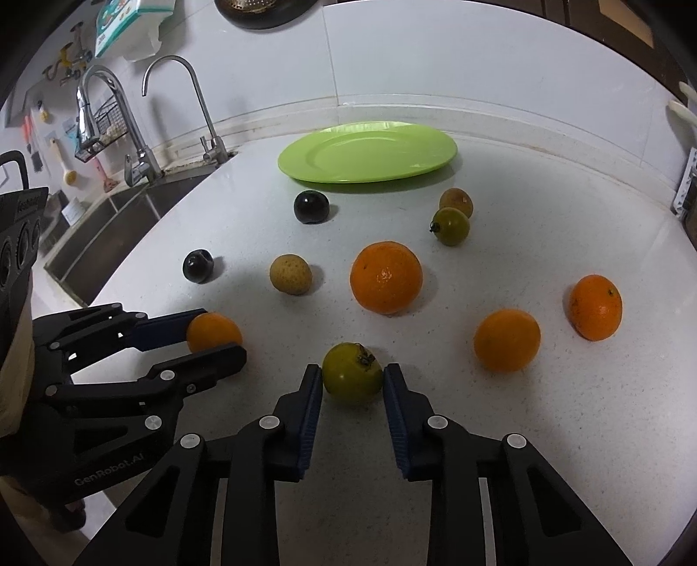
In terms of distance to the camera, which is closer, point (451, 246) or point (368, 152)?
point (451, 246)

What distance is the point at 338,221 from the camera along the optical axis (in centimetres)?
22.2

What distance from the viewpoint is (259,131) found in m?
0.444

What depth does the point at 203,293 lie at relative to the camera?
0.189 m

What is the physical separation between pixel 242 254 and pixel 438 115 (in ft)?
1.202

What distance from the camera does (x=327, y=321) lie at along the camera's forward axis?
0.159 metres

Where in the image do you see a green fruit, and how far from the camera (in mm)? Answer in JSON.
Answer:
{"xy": [351, 370], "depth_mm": 111}

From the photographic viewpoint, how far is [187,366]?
0.106m

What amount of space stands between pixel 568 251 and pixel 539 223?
0.133 ft

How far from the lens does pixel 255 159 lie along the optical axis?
367 millimetres

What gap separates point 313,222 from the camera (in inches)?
8.83

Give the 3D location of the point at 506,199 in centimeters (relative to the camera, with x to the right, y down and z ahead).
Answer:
(15.4, -10.0, 22.2)

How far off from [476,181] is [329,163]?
0.171 m

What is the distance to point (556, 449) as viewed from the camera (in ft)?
0.299

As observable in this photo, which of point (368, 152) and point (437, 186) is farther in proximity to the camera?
point (368, 152)

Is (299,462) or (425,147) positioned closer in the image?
(299,462)

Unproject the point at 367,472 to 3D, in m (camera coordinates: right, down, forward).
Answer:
(0.007, 0.079, 0.104)

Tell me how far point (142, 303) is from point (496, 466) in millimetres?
278

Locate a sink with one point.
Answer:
(109,218)
